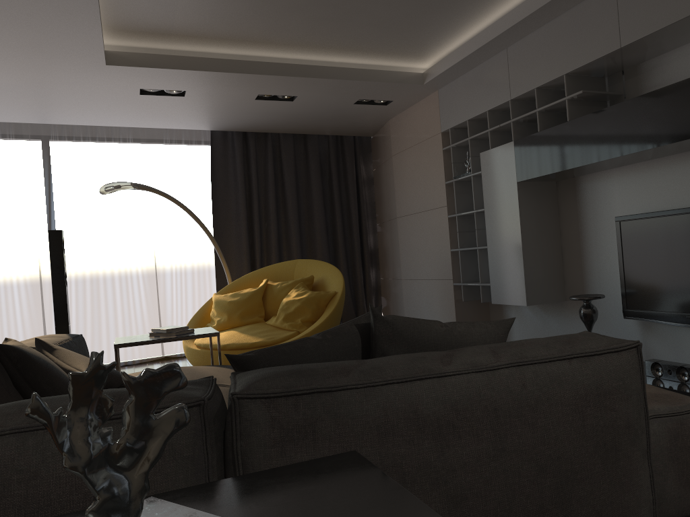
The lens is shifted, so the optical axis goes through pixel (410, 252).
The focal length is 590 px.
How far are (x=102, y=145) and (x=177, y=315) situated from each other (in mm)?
2011

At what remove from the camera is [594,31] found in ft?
12.2

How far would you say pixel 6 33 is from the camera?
363 cm

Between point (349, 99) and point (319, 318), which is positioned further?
point (349, 99)

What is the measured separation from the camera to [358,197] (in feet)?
24.8

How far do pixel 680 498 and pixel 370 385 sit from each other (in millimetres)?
1189

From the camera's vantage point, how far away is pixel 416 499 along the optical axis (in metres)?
0.93

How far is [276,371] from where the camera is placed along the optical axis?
138 cm

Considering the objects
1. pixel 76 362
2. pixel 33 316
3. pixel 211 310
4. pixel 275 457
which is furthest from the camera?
pixel 33 316

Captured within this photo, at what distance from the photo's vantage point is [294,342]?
1642mm

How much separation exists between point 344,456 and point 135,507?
0.43 meters

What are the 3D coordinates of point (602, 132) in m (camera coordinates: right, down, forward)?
(1.21, -0.76, 3.73)

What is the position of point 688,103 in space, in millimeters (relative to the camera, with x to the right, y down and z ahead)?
(1483, -794, 3151)

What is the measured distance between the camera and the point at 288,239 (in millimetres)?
7085

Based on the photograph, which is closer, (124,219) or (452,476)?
(452,476)

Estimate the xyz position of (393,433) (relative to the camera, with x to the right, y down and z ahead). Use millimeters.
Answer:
(-37, 408, 1333)

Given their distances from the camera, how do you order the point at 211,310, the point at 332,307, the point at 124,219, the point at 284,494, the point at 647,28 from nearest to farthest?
the point at 284,494 < the point at 647,28 < the point at 332,307 < the point at 211,310 < the point at 124,219

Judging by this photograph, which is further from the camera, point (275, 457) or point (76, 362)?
point (76, 362)

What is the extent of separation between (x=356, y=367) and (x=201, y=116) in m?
5.13

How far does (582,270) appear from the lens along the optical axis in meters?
4.54

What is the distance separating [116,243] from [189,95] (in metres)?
2.20

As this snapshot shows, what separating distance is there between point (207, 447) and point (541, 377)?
2.57ft

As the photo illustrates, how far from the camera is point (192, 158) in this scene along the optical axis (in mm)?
6906
